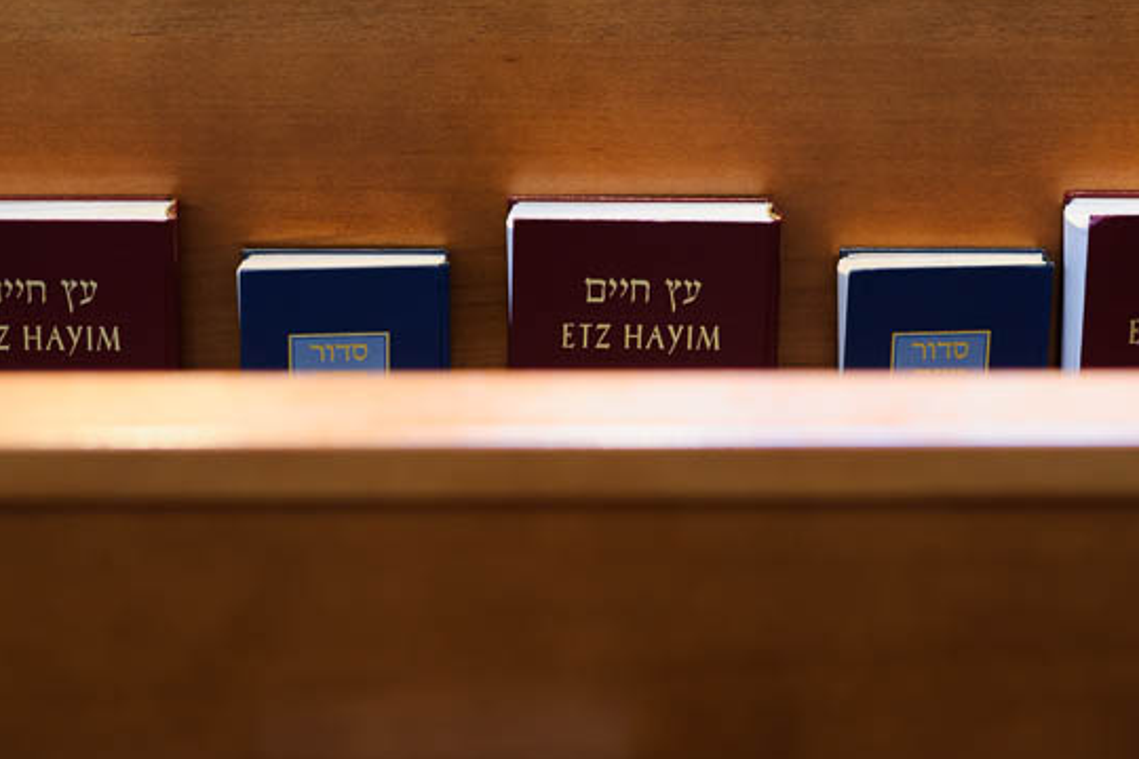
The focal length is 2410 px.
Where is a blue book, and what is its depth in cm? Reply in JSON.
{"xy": [946, 308], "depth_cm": 152.4}
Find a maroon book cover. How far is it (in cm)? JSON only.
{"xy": [43, 285], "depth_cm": 151.0}
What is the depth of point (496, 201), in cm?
155.6
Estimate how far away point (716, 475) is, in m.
0.98
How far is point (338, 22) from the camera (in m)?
1.52
